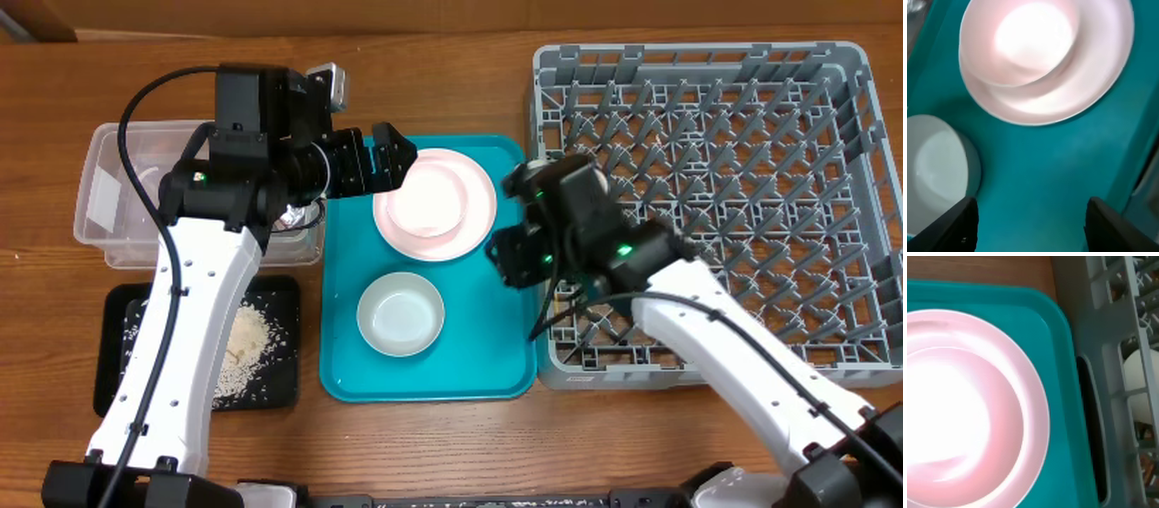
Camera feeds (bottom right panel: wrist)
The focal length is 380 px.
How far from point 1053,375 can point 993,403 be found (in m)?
0.081

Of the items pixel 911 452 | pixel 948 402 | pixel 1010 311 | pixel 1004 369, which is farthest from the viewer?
pixel 1010 311

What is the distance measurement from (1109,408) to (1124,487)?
0.075 meters

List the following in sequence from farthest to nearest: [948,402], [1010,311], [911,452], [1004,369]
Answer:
[1010,311] → [1004,369] → [948,402] → [911,452]

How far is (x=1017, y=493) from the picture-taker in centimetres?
33.2

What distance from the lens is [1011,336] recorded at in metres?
0.377

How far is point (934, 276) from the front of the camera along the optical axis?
0.355m

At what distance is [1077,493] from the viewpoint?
0.381 metres

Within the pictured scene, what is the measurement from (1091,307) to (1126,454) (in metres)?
0.145

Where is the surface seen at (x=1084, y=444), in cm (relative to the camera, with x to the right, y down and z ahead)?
(5.2, 6.4, 38.3)

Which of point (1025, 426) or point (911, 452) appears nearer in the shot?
point (911, 452)

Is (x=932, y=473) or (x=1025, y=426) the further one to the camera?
(x=1025, y=426)

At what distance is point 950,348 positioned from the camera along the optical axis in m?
0.329

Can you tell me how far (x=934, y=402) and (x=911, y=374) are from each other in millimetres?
30

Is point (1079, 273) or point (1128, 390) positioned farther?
point (1079, 273)

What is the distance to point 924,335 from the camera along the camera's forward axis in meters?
0.323

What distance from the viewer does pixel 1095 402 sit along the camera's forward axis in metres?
0.378

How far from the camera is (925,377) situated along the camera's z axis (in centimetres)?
32.2

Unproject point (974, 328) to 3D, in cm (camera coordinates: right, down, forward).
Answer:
(-5.1, -4.7, 34.0)

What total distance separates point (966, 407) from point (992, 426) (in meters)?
0.028

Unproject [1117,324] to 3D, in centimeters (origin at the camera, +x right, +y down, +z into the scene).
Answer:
(7.7, -5.2, 34.6)

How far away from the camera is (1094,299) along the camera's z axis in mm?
368

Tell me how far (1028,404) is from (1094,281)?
0.134 metres
